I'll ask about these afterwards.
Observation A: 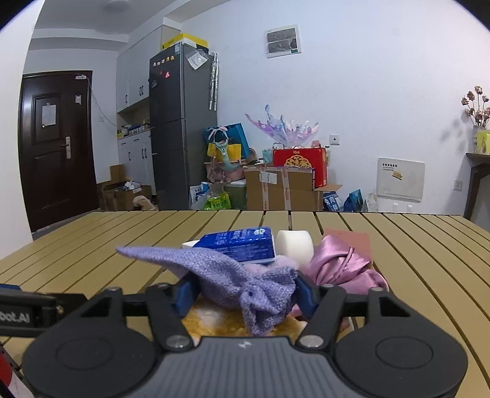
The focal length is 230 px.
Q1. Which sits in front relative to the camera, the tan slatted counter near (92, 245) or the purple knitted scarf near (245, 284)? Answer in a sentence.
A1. For the tan slatted counter near (92, 245) versus the purple knitted scarf near (245, 284), closer to the camera is the purple knitted scarf.

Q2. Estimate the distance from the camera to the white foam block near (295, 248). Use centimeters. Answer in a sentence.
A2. In camera coordinates, the white foam block near (295, 248) has a depth of 23.2 centimetres.

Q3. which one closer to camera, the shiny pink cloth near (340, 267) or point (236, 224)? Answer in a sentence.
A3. From the camera's viewpoint, the closer of the shiny pink cloth near (340, 267) and point (236, 224) is the shiny pink cloth near (340, 267).

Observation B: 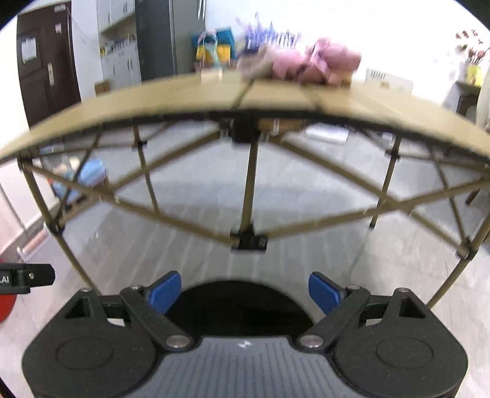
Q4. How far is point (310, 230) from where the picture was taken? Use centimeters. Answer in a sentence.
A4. The depth at point (310, 230) is 28.1 centimetres.

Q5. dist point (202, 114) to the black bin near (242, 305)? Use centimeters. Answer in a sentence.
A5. As the crow flies, point (202, 114) to the black bin near (242, 305) is 28.3 centimetres.

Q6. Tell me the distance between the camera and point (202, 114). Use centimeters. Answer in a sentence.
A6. The range from the camera to point (202, 114) is 14.0 centimetres.

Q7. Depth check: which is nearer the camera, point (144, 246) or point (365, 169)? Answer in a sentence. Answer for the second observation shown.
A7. Between point (144, 246) and point (365, 169), the one more in the foreground is point (144, 246).

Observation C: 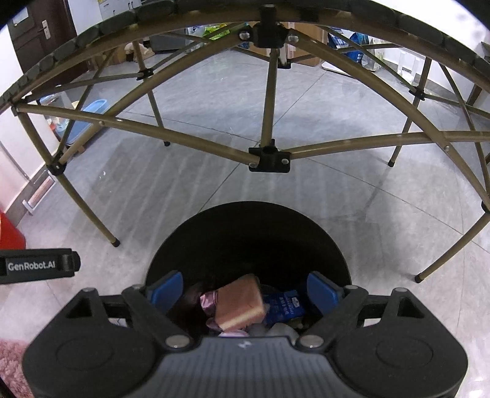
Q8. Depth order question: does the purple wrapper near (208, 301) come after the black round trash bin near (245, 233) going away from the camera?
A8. yes

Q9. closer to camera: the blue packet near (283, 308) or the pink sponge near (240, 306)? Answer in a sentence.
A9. From the camera's viewpoint, the closer of the blue packet near (283, 308) and the pink sponge near (240, 306) is the pink sponge.

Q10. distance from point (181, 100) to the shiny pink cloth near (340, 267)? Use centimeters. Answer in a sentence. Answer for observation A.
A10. A straight line from point (181, 100) to the shiny pink cloth near (340, 267) would be 216.6 centimetres long.

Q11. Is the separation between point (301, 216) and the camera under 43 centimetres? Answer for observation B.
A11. no

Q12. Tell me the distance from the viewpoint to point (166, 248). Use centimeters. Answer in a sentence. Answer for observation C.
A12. Point (166, 248) lies at roughly 25.1 centimetres from the camera.

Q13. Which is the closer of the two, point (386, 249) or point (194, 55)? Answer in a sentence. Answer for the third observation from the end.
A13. Of point (194, 55) and point (386, 249), the one nearer the lens is point (386, 249).

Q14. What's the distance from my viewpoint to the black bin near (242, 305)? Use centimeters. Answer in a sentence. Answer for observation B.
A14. The range from the camera to the black bin near (242, 305) is 33.5 centimetres.

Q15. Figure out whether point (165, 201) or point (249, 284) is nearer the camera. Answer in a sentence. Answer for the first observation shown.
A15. Of point (249, 284) and point (165, 201), the shallower in depth is point (249, 284).

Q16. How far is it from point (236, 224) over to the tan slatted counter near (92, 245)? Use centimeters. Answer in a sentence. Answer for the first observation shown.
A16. The real-world distance between point (236, 224) and the tan slatted counter near (92, 245) is approximately 31.3 centimetres.

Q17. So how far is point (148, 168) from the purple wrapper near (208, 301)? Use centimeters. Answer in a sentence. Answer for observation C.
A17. The Euclidean distance from point (148, 168) to the purple wrapper near (208, 301) measures 54.9 centimetres.

